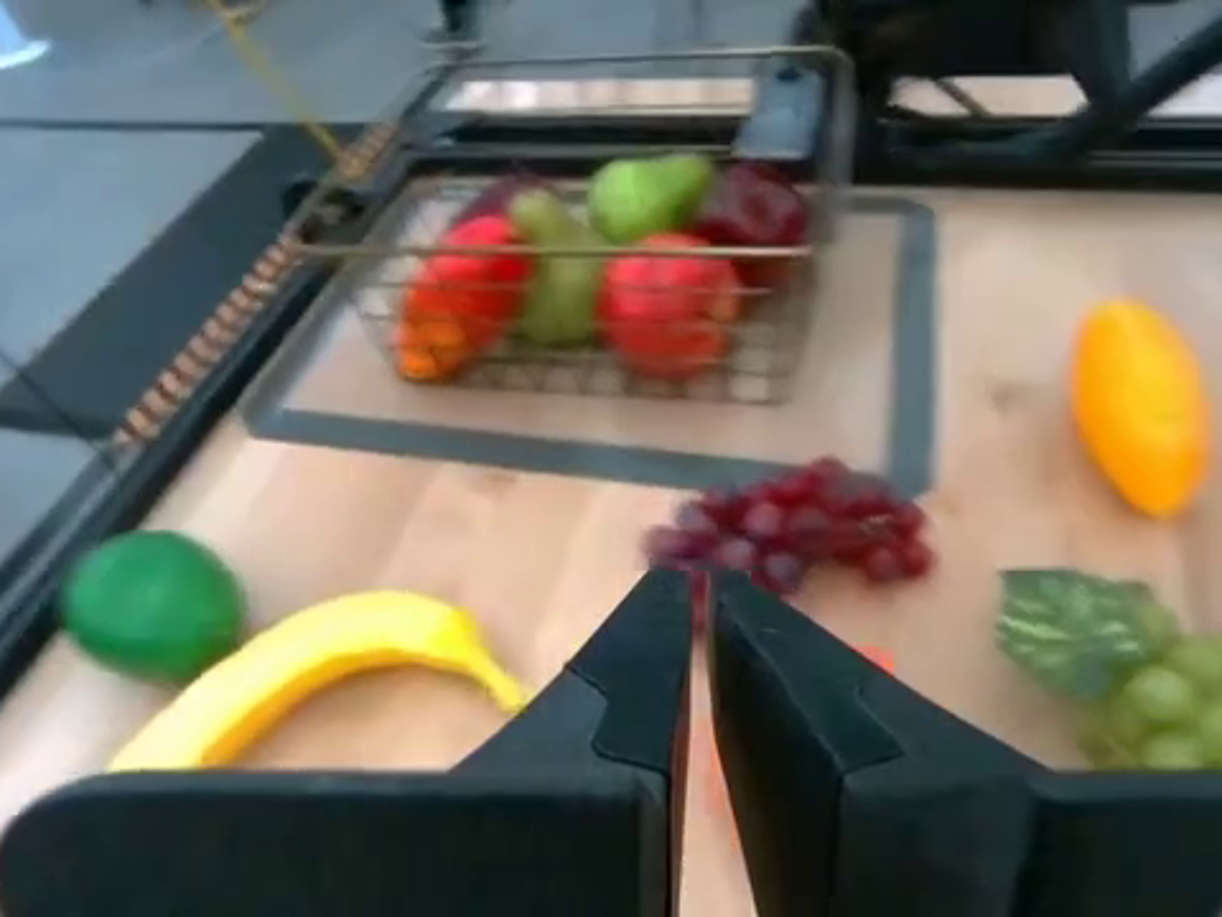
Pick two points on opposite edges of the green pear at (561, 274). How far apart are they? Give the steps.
True size ≈ 8.5 cm
Edge pixels: (554, 195), (567, 342)
Size in the image = √((567 - 554)² + (342 - 195)²) = 148 px
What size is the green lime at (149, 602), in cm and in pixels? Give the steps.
True size ≈ 7.7 cm
Edge pixels: (94, 547), (211, 664)
Size in the image = √((211 - 94)² + (664 - 547)²) = 165 px
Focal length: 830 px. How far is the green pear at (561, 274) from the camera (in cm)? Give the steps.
Distance = focal length × true size / size in the image = 830 × 8.5 / 148 = 47.7 cm
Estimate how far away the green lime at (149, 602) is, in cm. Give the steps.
Distance = focal length × true size / size in the image = 830 × 7.7 / 165 = 38.7 cm
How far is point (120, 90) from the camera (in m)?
3.352
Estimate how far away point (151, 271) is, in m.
2.335
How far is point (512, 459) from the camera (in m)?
0.469
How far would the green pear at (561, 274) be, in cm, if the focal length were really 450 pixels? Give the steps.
Distance = focal length × true size / size in the image = 450 × 8.5 / 148 = 25.8 cm
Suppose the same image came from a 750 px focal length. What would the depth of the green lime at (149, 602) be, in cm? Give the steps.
Distance = focal length × true size / size in the image = 750 × 7.7 / 165 = 35.0 cm
